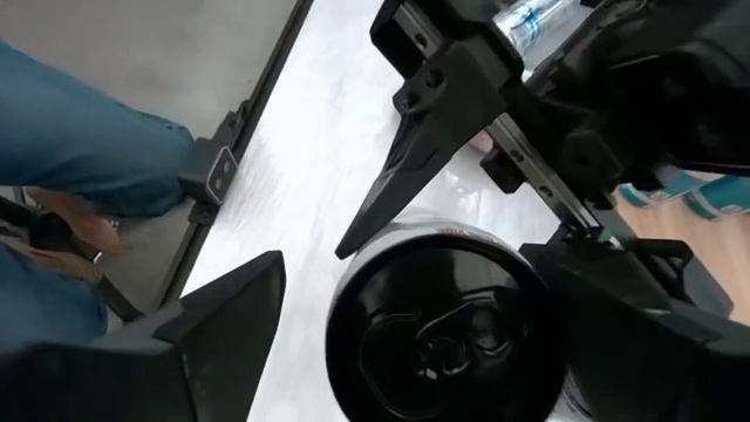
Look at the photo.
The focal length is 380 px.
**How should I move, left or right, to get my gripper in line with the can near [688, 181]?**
My answer: right.

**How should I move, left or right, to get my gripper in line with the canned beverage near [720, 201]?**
My answer: right.

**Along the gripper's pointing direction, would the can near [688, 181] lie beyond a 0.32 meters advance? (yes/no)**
No.

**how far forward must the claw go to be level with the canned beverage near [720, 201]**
0.237 meters from the fingertips.

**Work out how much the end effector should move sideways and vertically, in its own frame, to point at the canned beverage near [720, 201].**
It's 0.313 meters to the right and 0.059 meters down in the gripper's frame.

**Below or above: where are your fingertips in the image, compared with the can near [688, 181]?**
The fingertips appear below the can near [688, 181] in the image.

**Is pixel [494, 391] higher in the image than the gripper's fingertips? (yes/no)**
No.

